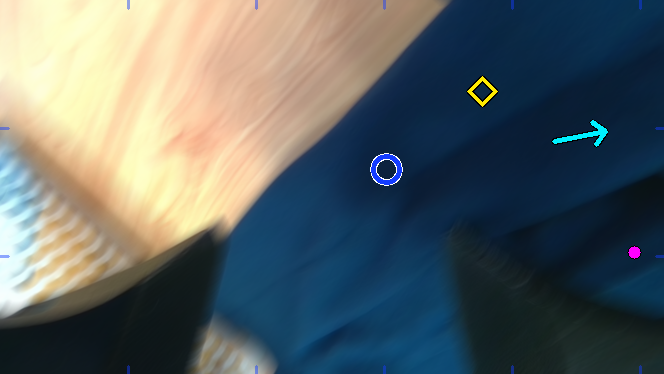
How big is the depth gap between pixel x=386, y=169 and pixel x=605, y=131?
Around 1.4 inches.
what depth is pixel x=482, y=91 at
Around 4.4 inches.
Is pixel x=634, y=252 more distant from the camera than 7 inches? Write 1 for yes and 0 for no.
0
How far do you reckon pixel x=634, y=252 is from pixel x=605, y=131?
Around 1.7 inches.
